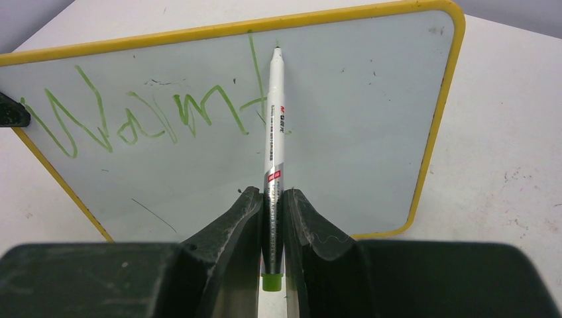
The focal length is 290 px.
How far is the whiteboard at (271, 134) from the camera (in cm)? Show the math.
Real size ≈ 29.6 cm
Edge pixels: (44, 164), (442, 112)
Size in pixels = √((442 − 44)² + (164 − 112)²) = 401 px
Depth = focal length × real size ÷ size in pixels = 290 × 29.6 ÷ 401 = 21.4 cm
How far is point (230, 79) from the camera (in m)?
0.181
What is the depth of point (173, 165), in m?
0.225
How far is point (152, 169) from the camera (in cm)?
22.6
